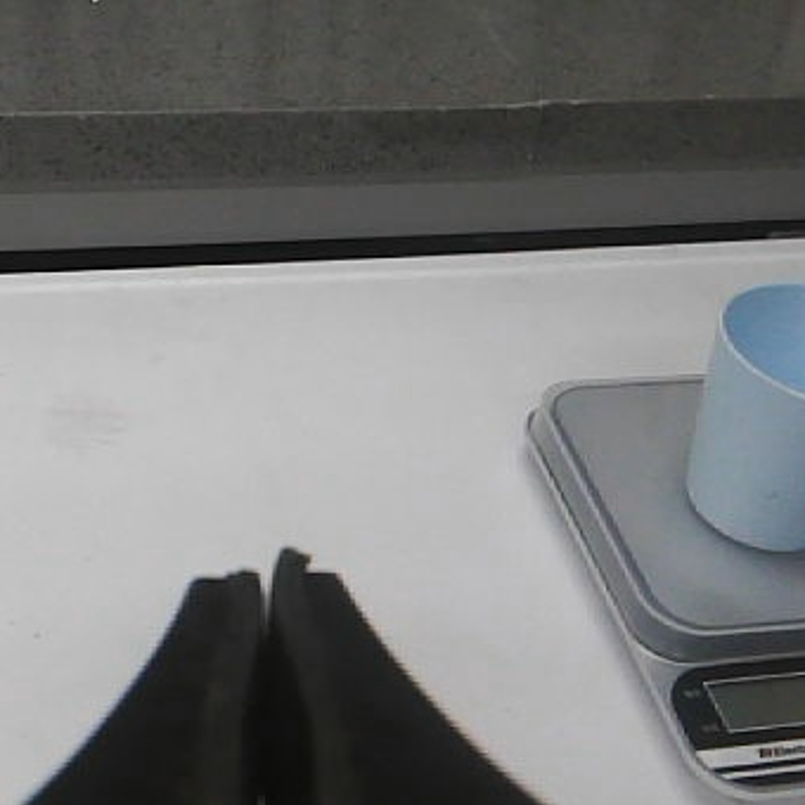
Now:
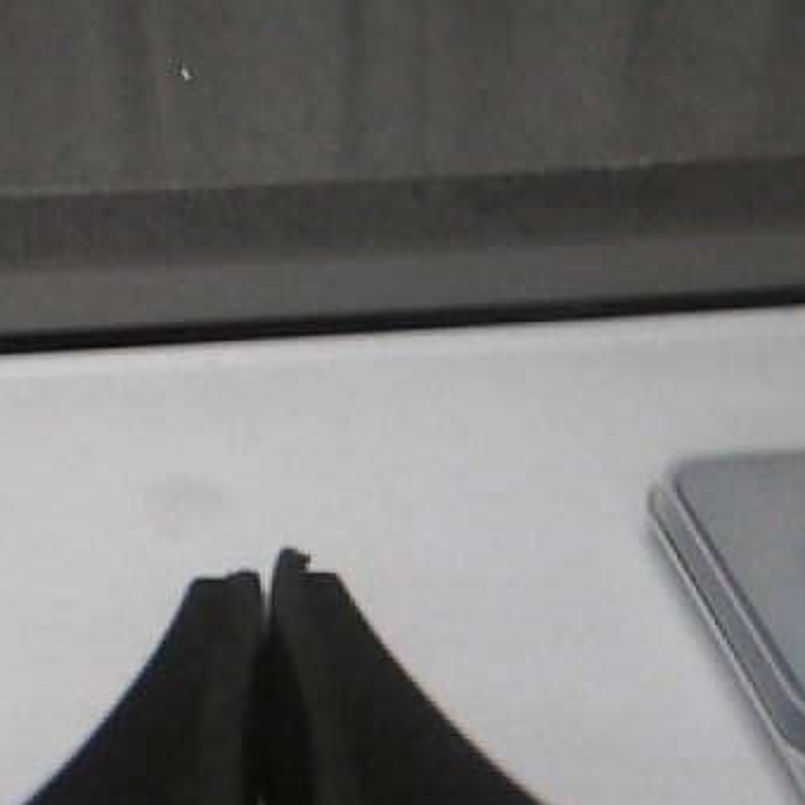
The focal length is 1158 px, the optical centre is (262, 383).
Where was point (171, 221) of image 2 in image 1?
[77, 147]
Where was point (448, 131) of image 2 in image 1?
[353, 65]
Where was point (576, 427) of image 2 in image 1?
[466, 356]
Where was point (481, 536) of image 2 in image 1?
[371, 458]
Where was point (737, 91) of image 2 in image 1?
[632, 33]
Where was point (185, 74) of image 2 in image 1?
out of view
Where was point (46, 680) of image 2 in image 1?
out of view
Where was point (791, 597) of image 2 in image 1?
[650, 514]
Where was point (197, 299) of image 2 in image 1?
[103, 226]
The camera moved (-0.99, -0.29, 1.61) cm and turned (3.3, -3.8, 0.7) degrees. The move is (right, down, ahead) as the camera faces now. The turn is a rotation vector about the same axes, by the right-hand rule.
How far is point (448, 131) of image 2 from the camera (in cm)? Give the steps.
Same point in image 1: (353, 65)
Lens distortion: small
Corrected for the turn = (353, 65) rotated by (-3.3, 3.8, -0.7) degrees = (426, 132)
Parallax in x = 426 - 448 = -22 px
Pixels from centre = 426 - 262 = 164 px
Depth = (focal length × move right - pixels from centre × move ahead) / parallax = (1158 × (-0.99) - 164 × 1.61) / (-22) = (-1146.42 - 264.04) / (-22) = -1410.46 / (-22) = 64.1 cm
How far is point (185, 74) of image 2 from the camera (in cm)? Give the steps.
Same point in image 1: out of view, so can't triangulate
Depth by eye ≈ 71.5 cm
